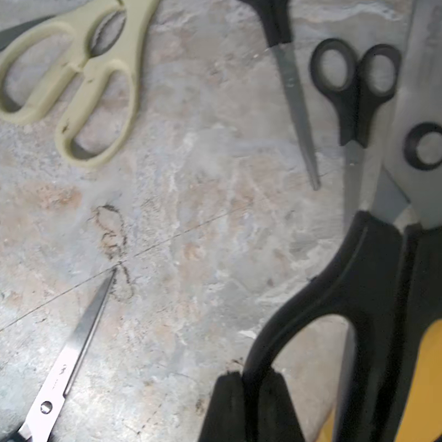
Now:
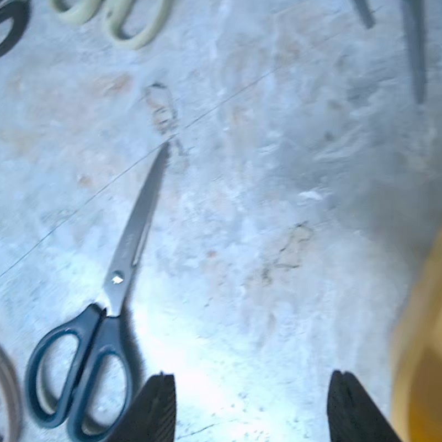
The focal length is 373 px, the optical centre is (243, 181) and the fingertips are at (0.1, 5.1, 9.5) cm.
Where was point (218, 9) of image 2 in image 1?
[181, 141]
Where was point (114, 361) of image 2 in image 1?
out of view
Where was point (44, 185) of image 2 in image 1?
out of view
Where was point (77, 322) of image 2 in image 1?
out of view
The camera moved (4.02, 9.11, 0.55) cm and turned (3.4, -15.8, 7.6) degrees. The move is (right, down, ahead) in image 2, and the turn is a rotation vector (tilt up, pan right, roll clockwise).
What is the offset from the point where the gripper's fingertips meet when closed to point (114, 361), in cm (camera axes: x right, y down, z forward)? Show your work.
Same point in image 1: out of view, so can't triangulate
Depth: about 22.3 cm
Right of the camera: about -7.8 cm
Down from the camera: about 10.1 cm
Offset = (right, down, depth) - fingertips = (-7.8, 10.1, 22.3) - (0.1, 5.1, 9.5) = (-7.9, 5.0, 12.8) cm
Between the fingers? no
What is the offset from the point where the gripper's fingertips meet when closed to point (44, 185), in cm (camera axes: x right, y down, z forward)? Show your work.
Same point in image 1: out of view, so can't triangulate
Depth: about 23.9 cm
Right of the camera = (x - centre x) * depth / focal length = (44 - 243) * 23.9 / 373 = -12.8 cm
Down from the camera = (y - centre y) * depth / focal length = (185 - 181) * 23.9 / 373 = 0.3 cm
Offset = (right, down, depth) - fingertips = (-12.8, 0.3, 23.9) - (0.1, 5.1, 9.5) = (-12.9, -4.8, 14.4) cm
Between the fingers? no
